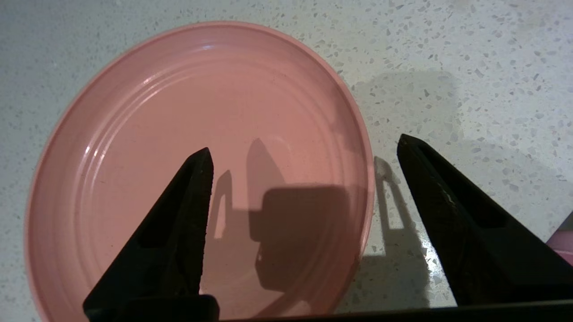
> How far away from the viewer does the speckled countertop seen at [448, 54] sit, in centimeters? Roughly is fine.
17cm
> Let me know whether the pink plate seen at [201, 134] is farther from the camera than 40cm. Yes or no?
no
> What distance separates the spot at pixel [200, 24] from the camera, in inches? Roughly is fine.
7in
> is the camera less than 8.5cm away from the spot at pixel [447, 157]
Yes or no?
no
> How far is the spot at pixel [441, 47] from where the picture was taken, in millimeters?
168mm
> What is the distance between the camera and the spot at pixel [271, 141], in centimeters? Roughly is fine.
17cm
